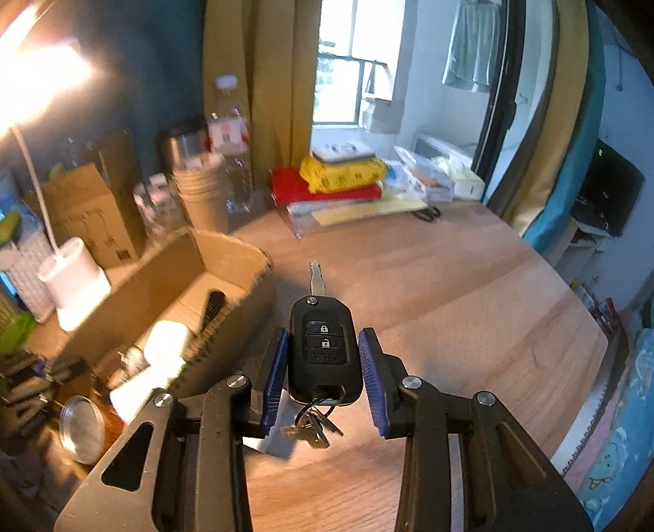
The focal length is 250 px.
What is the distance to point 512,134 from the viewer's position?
69.5 cm

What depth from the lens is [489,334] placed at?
24.8 centimetres

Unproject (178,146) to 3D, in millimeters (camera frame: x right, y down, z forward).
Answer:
(-207, -173, 288)

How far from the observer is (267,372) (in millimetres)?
84

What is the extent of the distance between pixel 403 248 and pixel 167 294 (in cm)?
31.8

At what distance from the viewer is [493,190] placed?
87.0 cm

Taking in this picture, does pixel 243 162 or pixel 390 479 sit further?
pixel 243 162

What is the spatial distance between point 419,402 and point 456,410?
1.5 centimetres

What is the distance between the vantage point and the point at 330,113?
2020 millimetres

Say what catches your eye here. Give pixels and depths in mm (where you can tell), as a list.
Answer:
- bed [613, 442]
- box [229, 262]: 265 mm
- black car key [325, 348]: 119 mm

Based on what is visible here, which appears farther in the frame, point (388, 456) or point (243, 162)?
point (243, 162)

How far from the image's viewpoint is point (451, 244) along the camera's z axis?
1.204 feet

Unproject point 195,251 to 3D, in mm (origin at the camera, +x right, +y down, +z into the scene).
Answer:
(-153, -19, 276)

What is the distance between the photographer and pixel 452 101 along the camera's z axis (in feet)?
5.583

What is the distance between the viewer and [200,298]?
26.6 centimetres

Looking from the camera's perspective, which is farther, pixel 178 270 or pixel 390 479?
pixel 178 270

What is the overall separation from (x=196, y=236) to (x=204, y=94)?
0.233 metres
